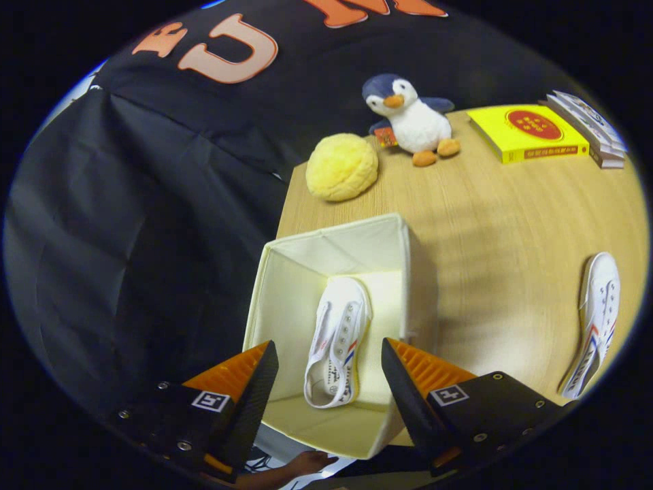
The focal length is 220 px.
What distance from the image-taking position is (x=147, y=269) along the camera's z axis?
62.3 cm

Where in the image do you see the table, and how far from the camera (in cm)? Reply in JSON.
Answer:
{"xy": [494, 273], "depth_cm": 24.8}

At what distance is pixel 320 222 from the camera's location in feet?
1.71

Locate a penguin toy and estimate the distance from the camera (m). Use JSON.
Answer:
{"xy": [411, 118], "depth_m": 0.324}

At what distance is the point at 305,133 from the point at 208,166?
15.71 inches

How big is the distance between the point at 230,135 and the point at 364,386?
99.7 centimetres

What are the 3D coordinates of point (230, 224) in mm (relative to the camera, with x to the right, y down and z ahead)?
(-387, -99, 845)

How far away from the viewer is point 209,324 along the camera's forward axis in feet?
2.48

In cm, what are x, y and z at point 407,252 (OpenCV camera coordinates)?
(6.6, 0.7, 17.5)

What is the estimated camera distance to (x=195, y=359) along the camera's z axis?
0.70 meters

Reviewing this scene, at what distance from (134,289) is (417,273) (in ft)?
2.90

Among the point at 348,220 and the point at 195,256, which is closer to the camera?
the point at 348,220

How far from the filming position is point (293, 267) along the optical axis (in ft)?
1.02

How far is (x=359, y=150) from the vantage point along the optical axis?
0.39 metres

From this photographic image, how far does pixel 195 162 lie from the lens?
0.71 meters

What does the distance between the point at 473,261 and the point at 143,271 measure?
0.95 metres

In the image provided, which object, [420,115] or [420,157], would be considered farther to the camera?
[420,157]

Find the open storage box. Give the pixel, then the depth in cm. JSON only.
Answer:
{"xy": [284, 273], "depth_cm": 29.8}

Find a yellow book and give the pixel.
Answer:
(525, 133)

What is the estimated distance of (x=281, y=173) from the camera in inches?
36.38

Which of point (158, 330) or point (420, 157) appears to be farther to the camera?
point (158, 330)

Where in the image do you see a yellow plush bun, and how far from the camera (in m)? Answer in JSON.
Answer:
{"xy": [342, 167], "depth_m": 0.392}
